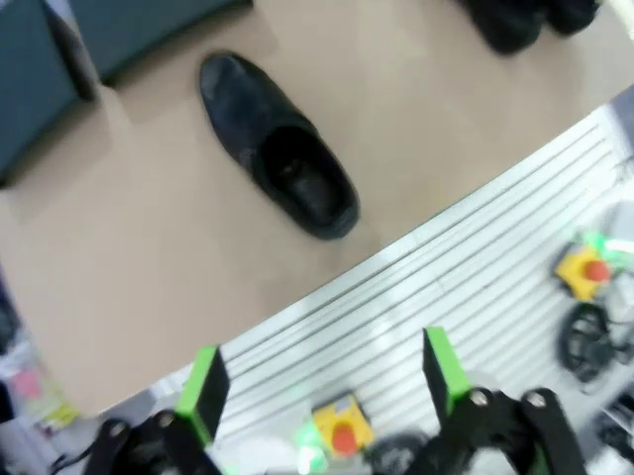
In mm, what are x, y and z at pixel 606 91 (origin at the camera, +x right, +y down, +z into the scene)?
(479, -253, 421)

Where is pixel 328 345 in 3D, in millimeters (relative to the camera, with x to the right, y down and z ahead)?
(16, 165, 567)

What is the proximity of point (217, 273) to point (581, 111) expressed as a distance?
1.886ft

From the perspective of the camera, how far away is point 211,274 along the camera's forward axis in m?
0.423

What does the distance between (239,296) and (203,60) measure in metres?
0.304

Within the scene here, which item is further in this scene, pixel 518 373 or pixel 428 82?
pixel 518 373

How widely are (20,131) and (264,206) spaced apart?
0.355 m

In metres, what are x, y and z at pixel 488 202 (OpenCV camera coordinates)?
(0.286, -0.069, 0.559)

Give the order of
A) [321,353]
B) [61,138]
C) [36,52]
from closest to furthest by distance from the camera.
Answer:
[36,52] < [61,138] < [321,353]

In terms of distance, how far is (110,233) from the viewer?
0.420 m

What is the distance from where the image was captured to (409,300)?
565 mm

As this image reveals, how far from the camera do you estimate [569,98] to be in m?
0.421

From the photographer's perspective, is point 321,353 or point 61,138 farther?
point 321,353

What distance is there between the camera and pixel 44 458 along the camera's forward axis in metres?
1.359

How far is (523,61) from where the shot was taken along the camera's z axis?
1.373 feet

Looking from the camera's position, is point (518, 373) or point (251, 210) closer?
point (251, 210)

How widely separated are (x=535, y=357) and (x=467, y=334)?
0.165 m

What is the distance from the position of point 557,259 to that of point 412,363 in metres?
0.329

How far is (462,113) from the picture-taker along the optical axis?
0.420m

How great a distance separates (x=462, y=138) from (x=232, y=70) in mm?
294

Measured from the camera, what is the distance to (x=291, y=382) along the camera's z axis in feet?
1.871

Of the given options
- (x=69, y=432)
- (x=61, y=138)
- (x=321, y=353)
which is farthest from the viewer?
(x=69, y=432)

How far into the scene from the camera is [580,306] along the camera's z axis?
550 millimetres
